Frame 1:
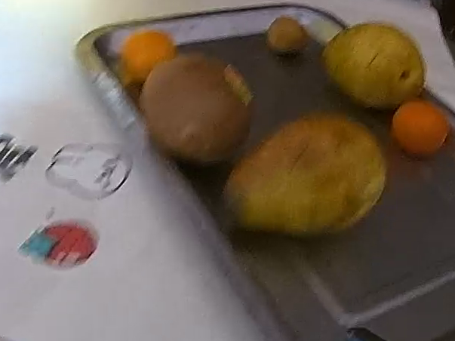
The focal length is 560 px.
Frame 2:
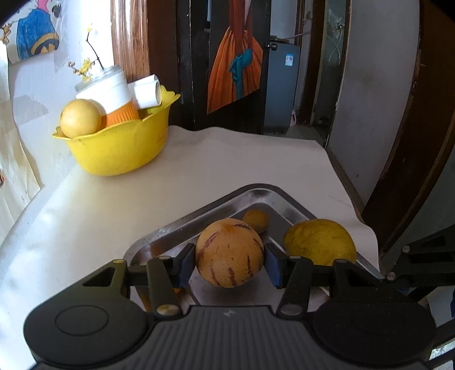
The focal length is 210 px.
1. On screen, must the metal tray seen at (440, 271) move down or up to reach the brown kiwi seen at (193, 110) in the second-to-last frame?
Up
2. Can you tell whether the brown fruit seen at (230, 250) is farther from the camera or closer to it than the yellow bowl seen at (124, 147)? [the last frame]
Closer
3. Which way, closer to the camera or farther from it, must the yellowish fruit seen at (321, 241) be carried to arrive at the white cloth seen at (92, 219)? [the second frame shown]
Farther
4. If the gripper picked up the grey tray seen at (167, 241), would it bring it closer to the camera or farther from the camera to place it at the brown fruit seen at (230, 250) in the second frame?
Closer
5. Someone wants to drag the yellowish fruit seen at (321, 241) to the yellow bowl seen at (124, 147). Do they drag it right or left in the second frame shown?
Left
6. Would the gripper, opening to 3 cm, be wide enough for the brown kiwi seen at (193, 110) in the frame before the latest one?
No
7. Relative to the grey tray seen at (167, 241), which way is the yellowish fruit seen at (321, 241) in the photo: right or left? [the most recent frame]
Right
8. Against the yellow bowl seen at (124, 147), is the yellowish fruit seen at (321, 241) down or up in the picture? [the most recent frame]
Down
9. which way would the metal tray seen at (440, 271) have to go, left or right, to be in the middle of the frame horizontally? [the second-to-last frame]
Left
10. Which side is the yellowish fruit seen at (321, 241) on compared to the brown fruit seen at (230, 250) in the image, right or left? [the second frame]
Right
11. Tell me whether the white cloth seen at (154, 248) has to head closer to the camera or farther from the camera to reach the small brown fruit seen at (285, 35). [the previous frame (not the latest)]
Farther
